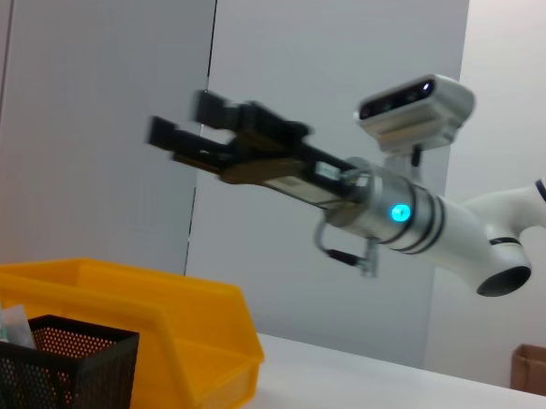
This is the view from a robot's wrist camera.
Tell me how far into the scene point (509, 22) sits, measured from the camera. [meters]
2.558 meters.
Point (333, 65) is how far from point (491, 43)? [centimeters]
193.0 centimeters.
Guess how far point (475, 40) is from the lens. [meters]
2.597 meters.
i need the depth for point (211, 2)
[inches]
37.0 inches.
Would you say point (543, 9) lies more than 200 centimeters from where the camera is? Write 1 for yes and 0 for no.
1
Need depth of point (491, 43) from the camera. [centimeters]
257.7 centimeters.
